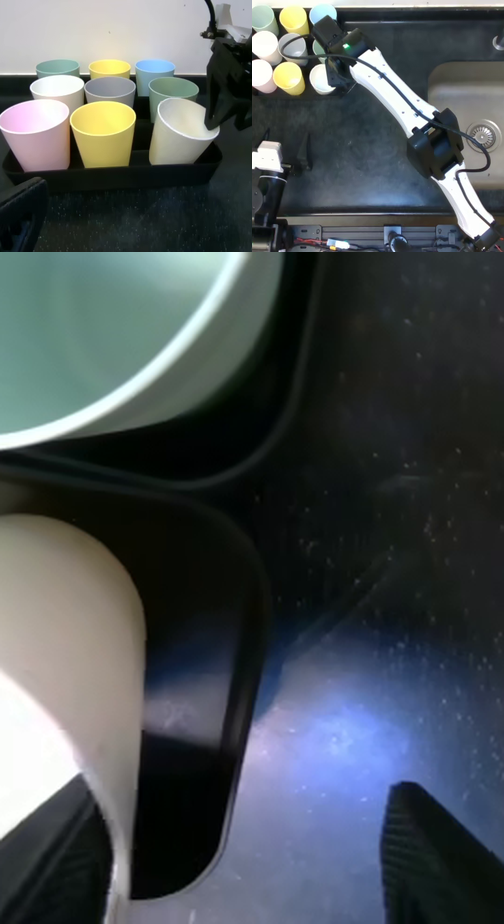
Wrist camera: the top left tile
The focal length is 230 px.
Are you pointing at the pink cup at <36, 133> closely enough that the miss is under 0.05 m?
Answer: no
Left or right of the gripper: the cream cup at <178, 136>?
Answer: right
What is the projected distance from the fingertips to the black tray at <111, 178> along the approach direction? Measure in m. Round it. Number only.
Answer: 0.14
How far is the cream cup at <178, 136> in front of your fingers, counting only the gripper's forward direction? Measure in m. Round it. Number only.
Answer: 0.15
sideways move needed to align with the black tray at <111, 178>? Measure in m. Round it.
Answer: left 0.05
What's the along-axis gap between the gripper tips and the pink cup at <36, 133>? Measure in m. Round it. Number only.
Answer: 0.12
